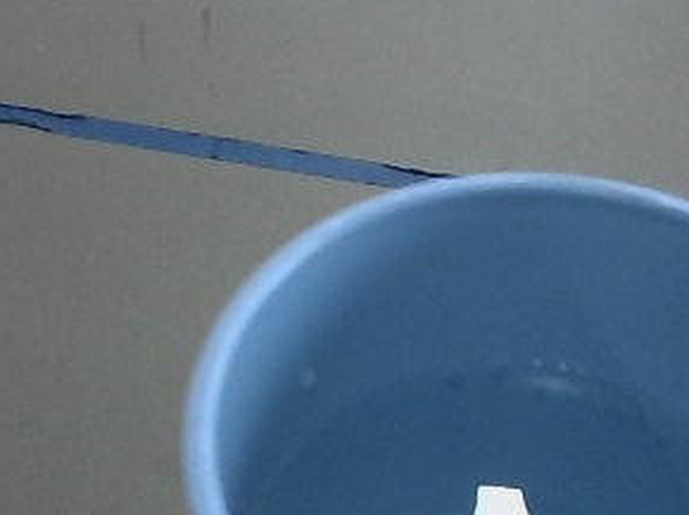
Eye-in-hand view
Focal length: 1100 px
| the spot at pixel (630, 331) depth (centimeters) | 14.3 |
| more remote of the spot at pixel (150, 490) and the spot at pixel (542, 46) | spot at pixel (542, 46) |
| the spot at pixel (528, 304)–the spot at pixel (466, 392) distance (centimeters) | 1.8 |
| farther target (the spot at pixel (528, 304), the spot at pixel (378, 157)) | spot at pixel (378, 157) |
